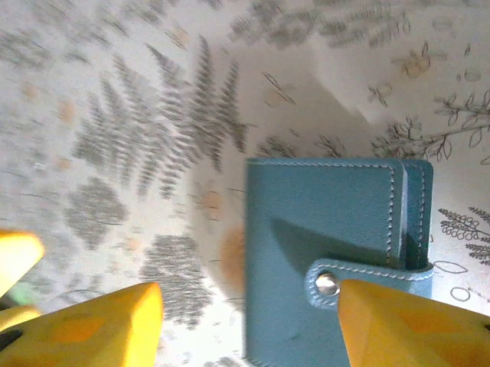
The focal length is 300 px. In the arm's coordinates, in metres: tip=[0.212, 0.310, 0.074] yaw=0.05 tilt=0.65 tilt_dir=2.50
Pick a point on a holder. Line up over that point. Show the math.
Holder: pixel (329, 245)
Where the gripper would land: (298, 260)
Error right in the picture ≈ 0.013 m
Error up in the picture ≈ 0.009 m
Picture right, in the arm's axes = (cos(yaw), sin(yaw)) = (cos(0.05), sin(0.05)) = (0.999, 0.050)
Picture up, in the arm's axes = (-sin(yaw), cos(yaw)) = (-0.050, 0.999)
Move = error right × picture right + error up × picture up = 0.013 × (0.999, 0.050) + 0.009 × (-0.050, 0.999) = (0.013, 0.010) m
Goal = tip + move = (0.212, 0.310) + (0.013, 0.010) = (0.225, 0.320) m
Length of the move = √(0.013² + 0.010²) = 0.016 m
Already lined up (within 0.02 m)? 0.016 < 0.02, so yes
